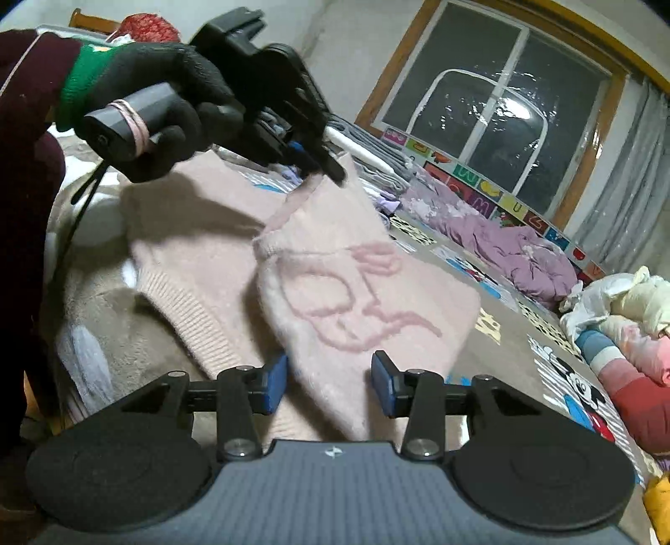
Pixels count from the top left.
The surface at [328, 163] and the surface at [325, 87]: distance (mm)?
2211 mm
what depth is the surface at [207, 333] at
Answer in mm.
165 mm
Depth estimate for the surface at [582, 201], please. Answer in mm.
1384 mm
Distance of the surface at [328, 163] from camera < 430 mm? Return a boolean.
true
